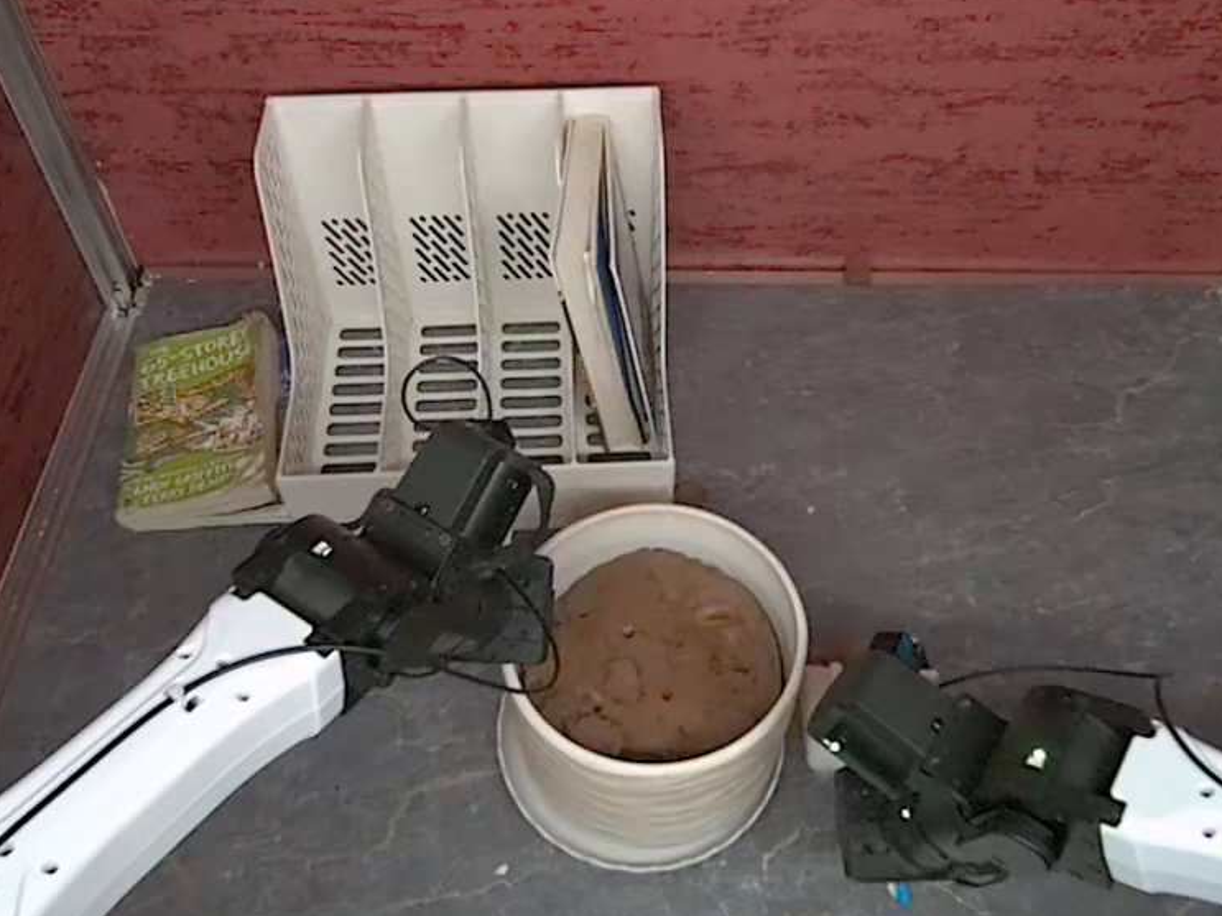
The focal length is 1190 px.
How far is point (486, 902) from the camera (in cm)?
84.9
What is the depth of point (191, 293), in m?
1.225
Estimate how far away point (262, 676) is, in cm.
50.7
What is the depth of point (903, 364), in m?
1.168
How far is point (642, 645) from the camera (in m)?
0.849
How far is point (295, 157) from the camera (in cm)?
103.2
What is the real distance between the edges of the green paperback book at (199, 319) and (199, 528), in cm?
21.7
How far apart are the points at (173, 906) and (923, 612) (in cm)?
61.5
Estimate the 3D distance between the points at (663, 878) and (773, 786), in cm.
10.3
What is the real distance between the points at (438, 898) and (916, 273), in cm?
78.3
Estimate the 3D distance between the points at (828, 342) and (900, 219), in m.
0.153
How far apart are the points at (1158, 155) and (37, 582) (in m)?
1.111
